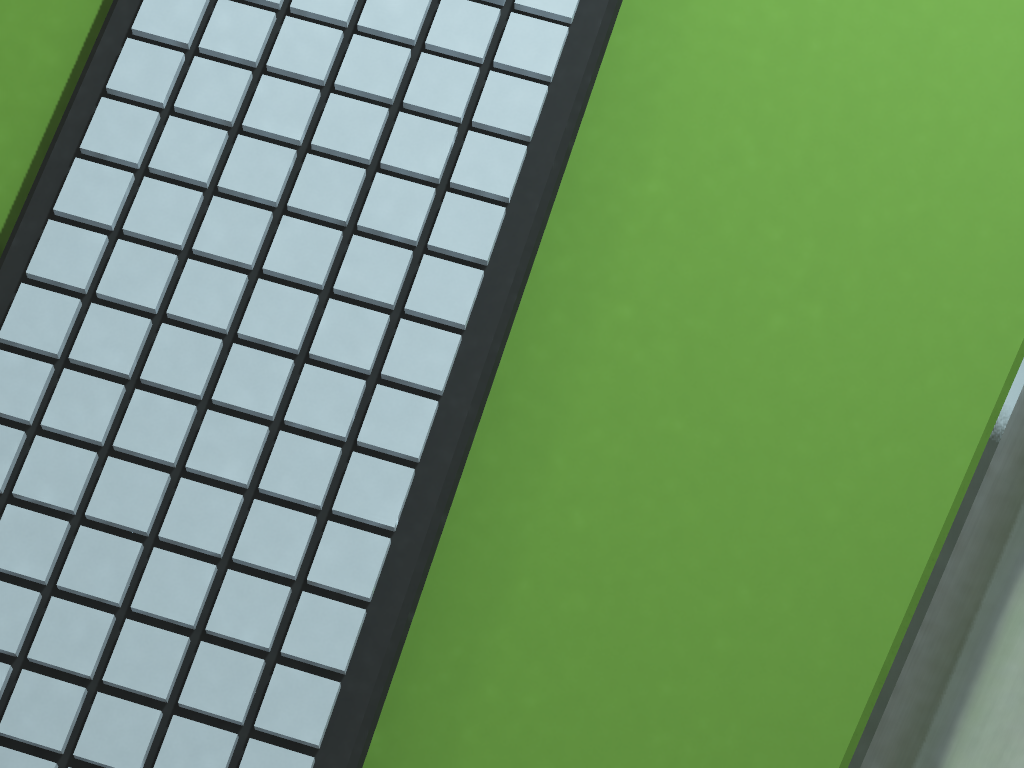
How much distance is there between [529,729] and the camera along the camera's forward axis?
1.961ft

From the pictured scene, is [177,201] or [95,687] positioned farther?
[177,201]

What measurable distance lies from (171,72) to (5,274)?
0.070 m

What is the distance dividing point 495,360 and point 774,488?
77 millimetres

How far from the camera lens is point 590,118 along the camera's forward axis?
667mm

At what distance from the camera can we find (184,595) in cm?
59.3

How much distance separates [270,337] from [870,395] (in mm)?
154

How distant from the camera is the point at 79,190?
2.092 feet

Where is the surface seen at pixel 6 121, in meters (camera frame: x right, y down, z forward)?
(-0.136, -0.071, 0.665)

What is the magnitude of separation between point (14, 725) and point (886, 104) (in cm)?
28.3

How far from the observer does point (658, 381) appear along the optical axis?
63.6 cm

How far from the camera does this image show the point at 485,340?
625mm

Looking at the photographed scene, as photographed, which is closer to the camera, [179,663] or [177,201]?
[179,663]

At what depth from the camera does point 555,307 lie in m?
0.644

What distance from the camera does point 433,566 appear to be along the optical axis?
61.5 cm

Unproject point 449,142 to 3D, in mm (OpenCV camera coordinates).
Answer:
(-16, -63, 644)

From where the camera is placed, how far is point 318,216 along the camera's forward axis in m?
0.637

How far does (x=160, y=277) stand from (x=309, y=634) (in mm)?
103

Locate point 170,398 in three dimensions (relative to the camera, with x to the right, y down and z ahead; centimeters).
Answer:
(-8.5, 0.4, 61.7)

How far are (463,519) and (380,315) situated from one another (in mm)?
56
